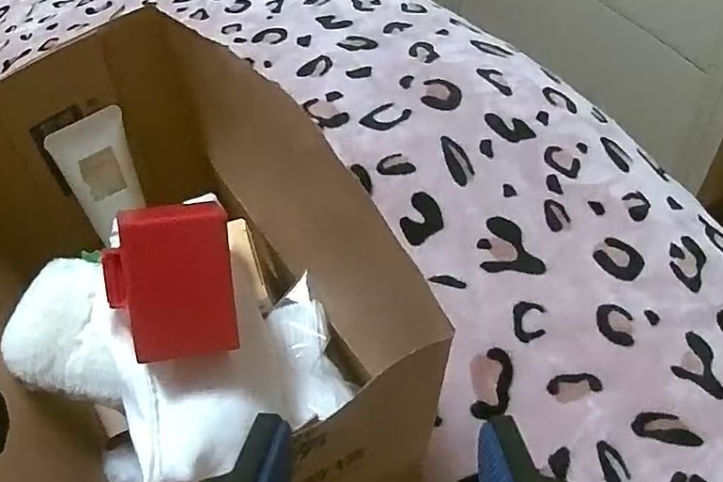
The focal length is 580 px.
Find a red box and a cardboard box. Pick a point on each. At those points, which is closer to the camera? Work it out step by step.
Red box: pixel (166, 272), depth ≈ 18.2 cm
Cardboard box: pixel (207, 124), depth ≈ 29.2 cm
Compare the depths: 18.2 < 29.2
Closer: red box
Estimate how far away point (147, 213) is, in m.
0.187
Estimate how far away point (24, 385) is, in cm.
21.2
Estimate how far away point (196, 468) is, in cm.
18.6
